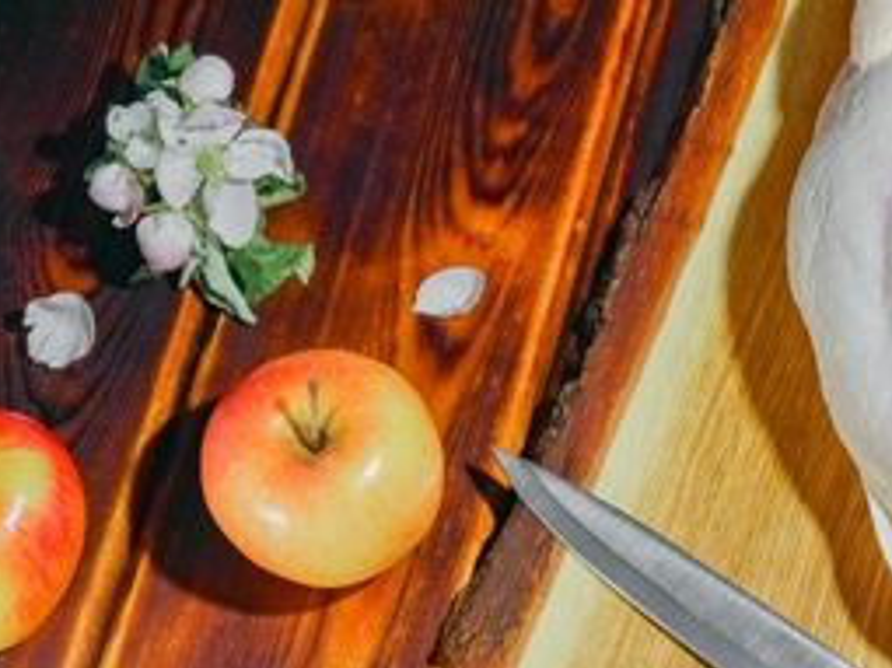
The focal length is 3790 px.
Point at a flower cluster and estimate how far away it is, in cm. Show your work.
Location: (201, 183)
Edges: (145, 57), (253, 320)
Span in the image = √((253 − 145)² + (320 − 57)²) = 284 px
True span ≈ 8.4 cm
Depth = focal length × true span / span in the image = 3790 × 8.4 / 284 = 112.1 cm
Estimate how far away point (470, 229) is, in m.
1.130
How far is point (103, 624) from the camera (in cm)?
110.2
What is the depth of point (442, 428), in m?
1.108
